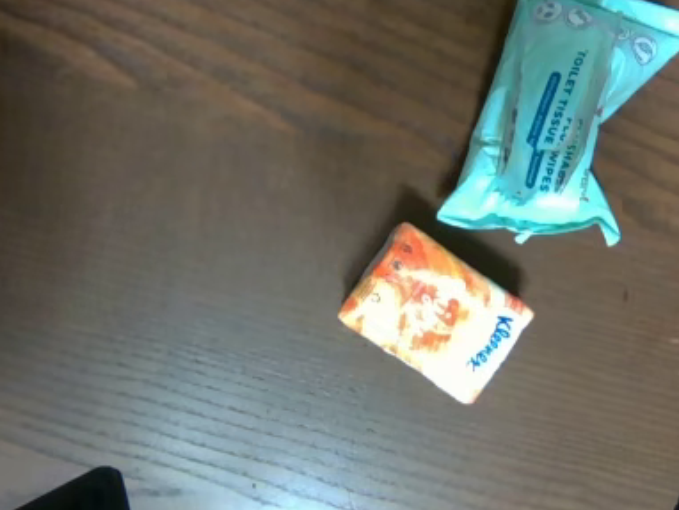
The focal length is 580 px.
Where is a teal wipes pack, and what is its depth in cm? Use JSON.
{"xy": [594, 39], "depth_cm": 24.2}
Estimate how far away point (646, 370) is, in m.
0.304
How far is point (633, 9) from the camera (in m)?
0.253
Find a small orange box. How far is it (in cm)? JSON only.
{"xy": [427, 308], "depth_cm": 25.6}
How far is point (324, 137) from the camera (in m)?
0.274
